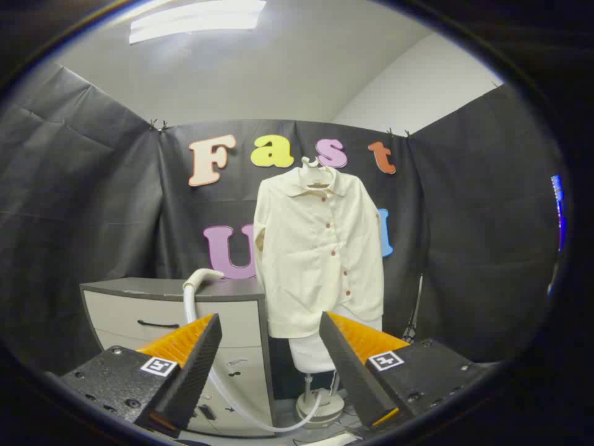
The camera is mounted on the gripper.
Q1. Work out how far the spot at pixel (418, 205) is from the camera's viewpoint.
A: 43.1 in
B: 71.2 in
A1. A

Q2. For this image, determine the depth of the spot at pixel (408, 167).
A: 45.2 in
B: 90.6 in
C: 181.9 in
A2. A

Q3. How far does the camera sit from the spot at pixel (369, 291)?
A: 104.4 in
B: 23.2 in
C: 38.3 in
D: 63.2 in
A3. B

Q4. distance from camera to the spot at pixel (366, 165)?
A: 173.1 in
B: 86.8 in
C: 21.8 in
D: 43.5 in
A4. D

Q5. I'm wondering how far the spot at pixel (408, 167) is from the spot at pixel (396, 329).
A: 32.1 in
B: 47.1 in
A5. B

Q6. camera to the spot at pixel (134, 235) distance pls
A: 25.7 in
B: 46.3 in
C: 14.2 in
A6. A

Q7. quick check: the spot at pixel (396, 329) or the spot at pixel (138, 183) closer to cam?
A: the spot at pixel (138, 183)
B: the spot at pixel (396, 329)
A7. A

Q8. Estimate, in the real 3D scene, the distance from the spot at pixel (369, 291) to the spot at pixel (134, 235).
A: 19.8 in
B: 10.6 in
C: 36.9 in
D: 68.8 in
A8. C

